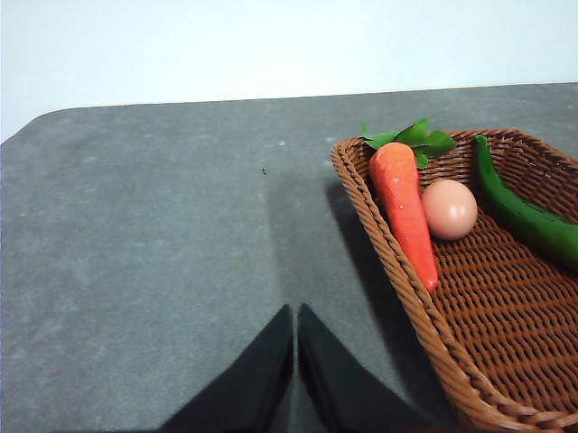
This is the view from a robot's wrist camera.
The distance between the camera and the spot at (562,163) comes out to 34.9 centimetres.
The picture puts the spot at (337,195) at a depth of 43.0 centimetres.
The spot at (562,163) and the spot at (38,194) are 51.2 centimetres apart.
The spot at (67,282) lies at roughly 32.2 centimetres from the camera.
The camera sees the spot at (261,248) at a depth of 35.5 centimetres.
